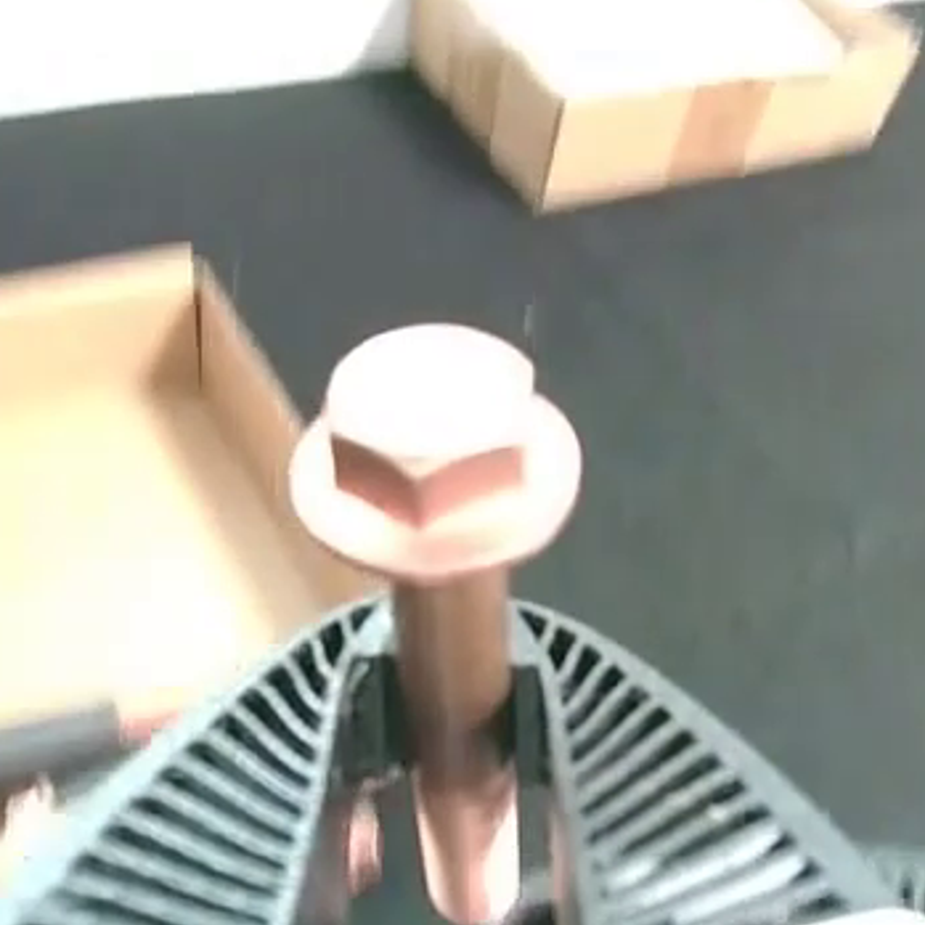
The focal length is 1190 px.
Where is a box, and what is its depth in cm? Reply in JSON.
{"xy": [608, 107], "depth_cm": 51.8}
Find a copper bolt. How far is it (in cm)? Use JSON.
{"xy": [435, 470], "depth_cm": 9.3}
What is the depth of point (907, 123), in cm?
61.3
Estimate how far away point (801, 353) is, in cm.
45.0
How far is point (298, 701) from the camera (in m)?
0.108
